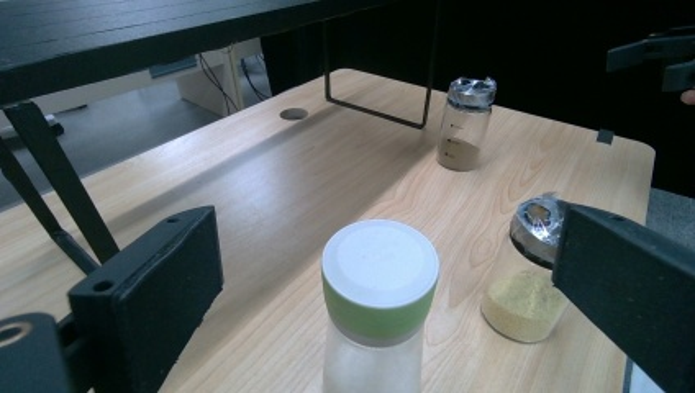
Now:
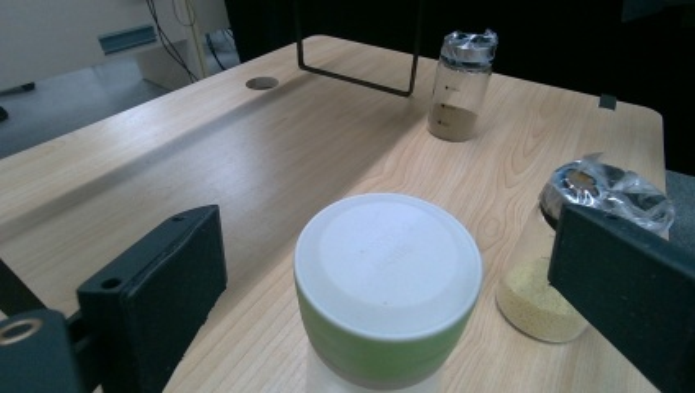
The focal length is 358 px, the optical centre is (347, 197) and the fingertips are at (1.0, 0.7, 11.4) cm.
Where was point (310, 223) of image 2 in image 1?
[333, 237]
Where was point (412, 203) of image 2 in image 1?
[400, 228]
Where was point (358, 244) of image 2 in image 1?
[361, 252]
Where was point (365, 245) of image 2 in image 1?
[366, 252]
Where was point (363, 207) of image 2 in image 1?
[368, 228]
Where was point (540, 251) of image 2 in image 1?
[517, 267]
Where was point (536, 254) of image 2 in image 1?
[515, 270]
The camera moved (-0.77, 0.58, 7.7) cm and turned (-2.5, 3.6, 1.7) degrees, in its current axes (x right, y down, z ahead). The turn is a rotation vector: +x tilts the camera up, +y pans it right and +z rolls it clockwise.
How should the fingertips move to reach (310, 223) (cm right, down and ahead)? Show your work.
In image 1: (333, 237)
Lens distortion: small
With the camera's turn undone = (333, 237) rotated by (2.5, -3.6, -1.7) degrees = (311, 222)
Disparity in x = 311 - 310 = 1 px, too small to triangulate
Depth by eye ≈ 14.3 cm
Right of the camera = (x - centre x) · depth / focal length = (310 - 347) · 14.3 / 358 = -1.5 cm
Down from the camera = (y - centre y) · depth / focal length = (223 - 197) · 14.3 / 358 = 1.0 cm
From the fingertips = (right, down, depth) - fingertips = (-1.5, 1.0, 14.3) - (1.0, 0.7, 11.4) = (-2.5, 0.3, 2.9) cm
Between the fingers? no
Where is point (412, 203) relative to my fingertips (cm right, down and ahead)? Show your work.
In image 1: (400, 228)
Lens distortion: small
With the camera's turn undone = (400, 228) rotated by (2.5, -3.6, -1.7) degrees = (378, 211)
Disparity in x = 378 - 412 = -34 px
Pixels from centre = 378 - 347 = 31 px
Depth = (focal length · move right - pixels from centre · move ahead) / disparity = (358 · (-0.77) - 31 · 7.7) / (-34) = (-275.66 - 238.7) / (-34) = -514.36 / (-34) = 15.1 cm
Right of the camera = (x - centre x) · depth / focal length = (412 - 347) · 15.1 / 358 = 2.7 cm
Down from the camera = (y - centre y) · depth / focal length = (203 - 197) · 15.1 / 358 = 0.3 cm
From the fingertips = (right, down, depth) - fingertips = (2.7, 0.3, 15.1) - (1.0, 0.7, 11.4) = (1.7, -0.4, 3.7) cm
Between the fingers? no
